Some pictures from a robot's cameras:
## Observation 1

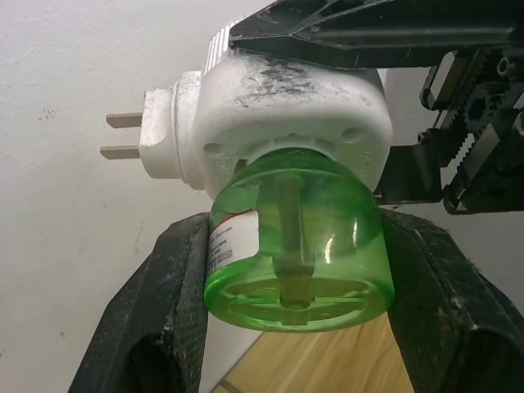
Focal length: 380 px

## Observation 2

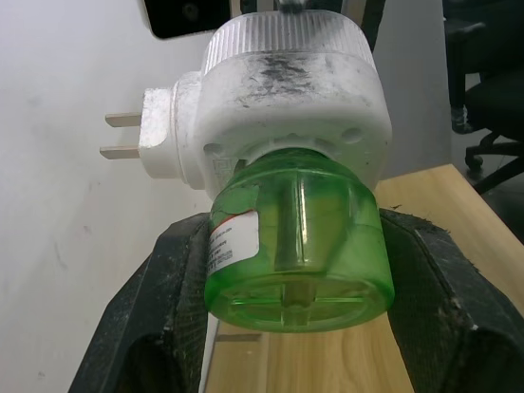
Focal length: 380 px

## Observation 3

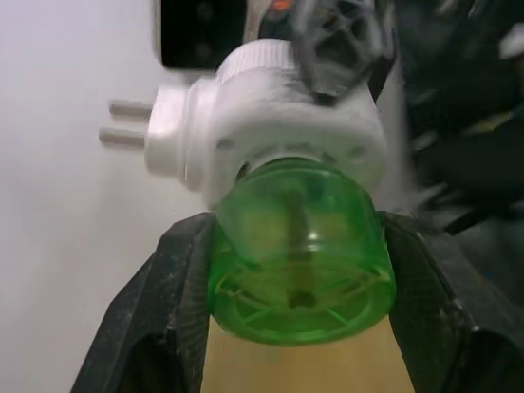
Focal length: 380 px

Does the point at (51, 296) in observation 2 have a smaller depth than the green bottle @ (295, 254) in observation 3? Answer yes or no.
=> no
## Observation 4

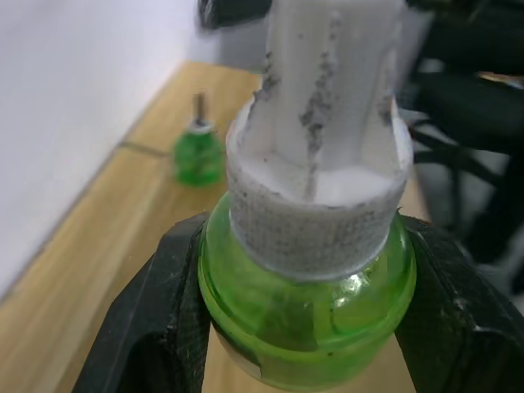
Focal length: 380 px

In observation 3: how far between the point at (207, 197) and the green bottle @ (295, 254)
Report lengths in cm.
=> 4.9 cm
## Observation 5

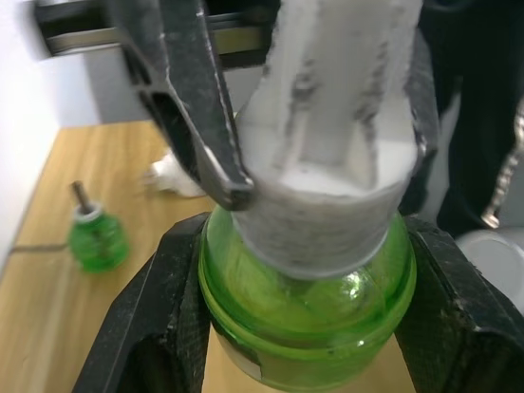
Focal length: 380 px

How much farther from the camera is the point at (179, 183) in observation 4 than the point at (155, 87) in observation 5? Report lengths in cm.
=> 29.4 cm
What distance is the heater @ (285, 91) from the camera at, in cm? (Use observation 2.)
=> 8.7 cm
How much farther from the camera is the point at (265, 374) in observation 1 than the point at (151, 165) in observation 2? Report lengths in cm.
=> 28.8 cm
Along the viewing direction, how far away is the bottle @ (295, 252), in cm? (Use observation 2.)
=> 7.1 cm
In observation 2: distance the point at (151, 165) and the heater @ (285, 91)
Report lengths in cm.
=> 4.7 cm
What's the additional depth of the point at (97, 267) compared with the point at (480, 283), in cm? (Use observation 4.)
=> 21.6 cm
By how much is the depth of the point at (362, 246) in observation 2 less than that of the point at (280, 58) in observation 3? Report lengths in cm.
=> 2.8 cm
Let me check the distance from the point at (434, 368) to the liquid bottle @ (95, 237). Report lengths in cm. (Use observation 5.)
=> 28.5 cm
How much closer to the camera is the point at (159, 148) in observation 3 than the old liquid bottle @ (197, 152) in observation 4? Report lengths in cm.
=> 20.4 cm
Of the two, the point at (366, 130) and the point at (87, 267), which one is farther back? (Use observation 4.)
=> the point at (87, 267)
